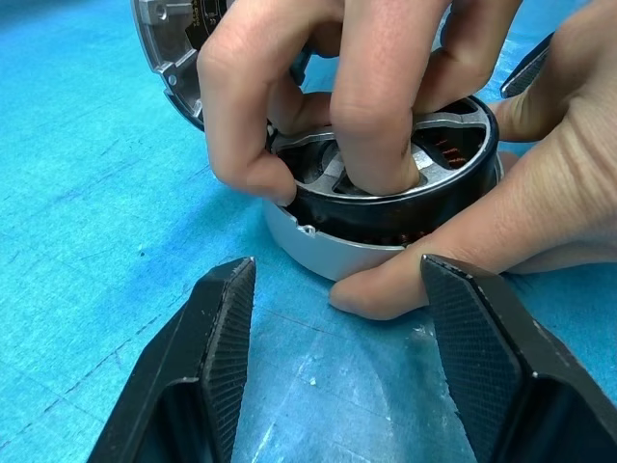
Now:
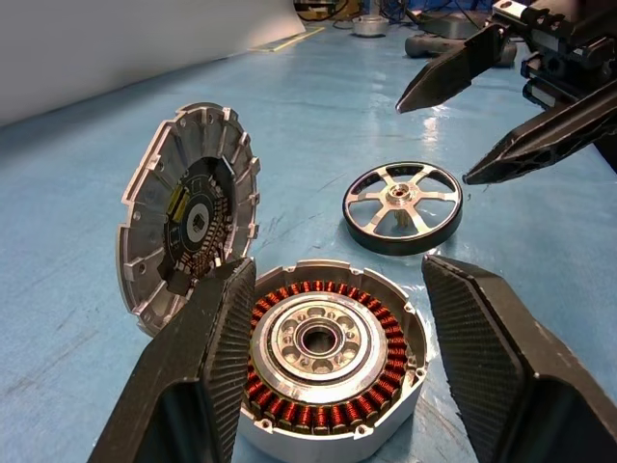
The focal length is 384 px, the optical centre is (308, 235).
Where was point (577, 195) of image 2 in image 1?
out of view
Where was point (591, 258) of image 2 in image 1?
out of view
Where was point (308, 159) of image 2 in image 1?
hidden
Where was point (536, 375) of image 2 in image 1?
on the gripper
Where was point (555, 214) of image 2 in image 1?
out of view
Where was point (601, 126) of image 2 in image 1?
out of view
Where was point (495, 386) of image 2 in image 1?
on the gripper
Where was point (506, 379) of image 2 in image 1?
on the gripper
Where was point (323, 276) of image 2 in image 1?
hidden
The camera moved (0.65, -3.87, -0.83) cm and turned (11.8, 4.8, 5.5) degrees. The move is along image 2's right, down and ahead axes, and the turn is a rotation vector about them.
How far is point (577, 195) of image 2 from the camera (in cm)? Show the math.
Same point in image 1: out of view, so can't triangulate
Estimated depth ~ 29.4 cm
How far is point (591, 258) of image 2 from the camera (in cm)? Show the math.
Same point in image 1: out of view, so can't triangulate
Estimated depth ~ 23.2 cm
